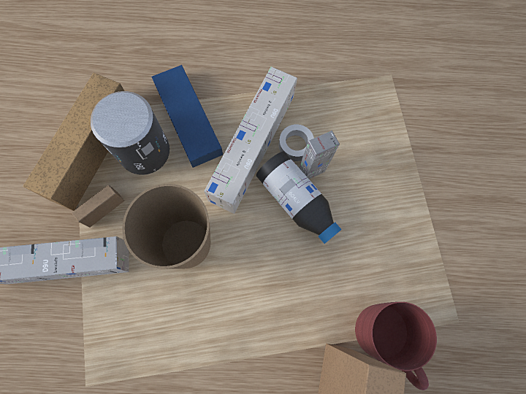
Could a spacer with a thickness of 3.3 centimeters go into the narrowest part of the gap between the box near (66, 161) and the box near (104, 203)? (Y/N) N.
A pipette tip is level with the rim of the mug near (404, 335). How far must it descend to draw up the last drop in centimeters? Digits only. 8.0
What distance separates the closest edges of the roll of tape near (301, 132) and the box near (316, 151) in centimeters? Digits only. 1.0
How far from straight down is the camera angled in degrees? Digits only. 15
